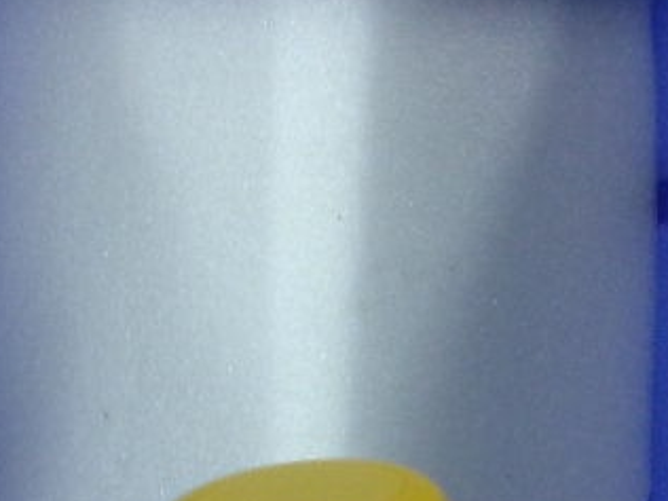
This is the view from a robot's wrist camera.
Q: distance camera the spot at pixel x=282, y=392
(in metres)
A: 0.246 metres
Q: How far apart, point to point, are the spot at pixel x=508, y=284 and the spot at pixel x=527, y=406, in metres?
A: 0.032 metres
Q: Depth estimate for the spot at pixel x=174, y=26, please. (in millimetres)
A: 251 millimetres
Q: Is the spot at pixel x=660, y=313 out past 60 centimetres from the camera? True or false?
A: false
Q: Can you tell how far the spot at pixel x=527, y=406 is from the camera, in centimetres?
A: 25.6 centimetres
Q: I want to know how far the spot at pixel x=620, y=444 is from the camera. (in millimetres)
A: 258 millimetres
